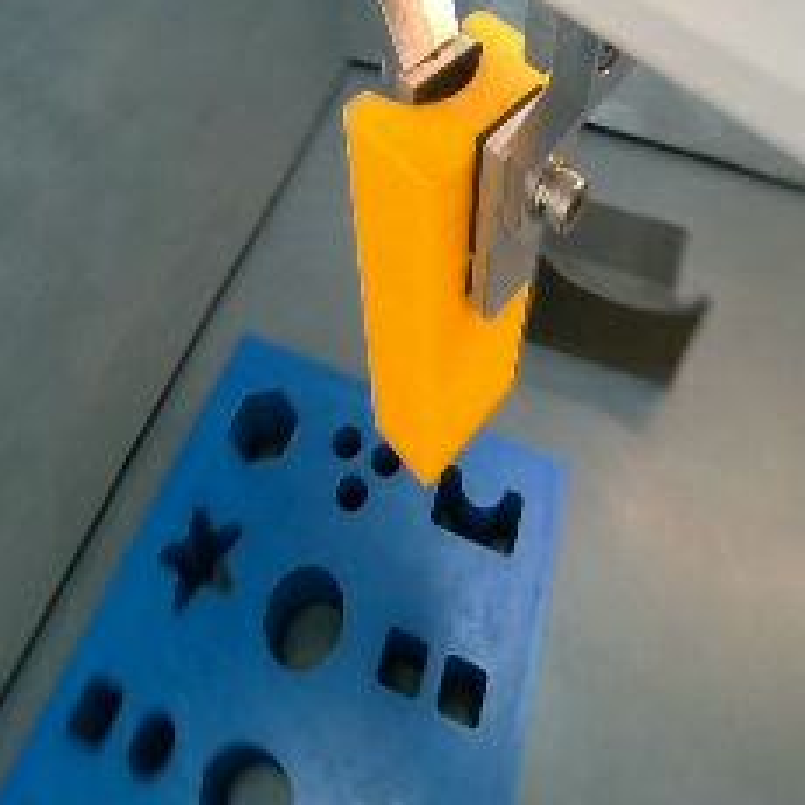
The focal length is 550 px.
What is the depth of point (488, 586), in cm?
30.3
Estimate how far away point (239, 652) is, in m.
0.28
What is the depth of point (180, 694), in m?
0.27
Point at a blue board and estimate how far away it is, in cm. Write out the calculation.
Position in the image: (288, 596)
Edges: (125, 568), (521, 726)
Apparent span = √((521 − 125)² + (726 − 568)²) = 426 px
Real span ≈ 22.3 cm
Depth = focal length × real span ÷ apparent span = 550 × 22.3 ÷ 426 = 28.8 cm
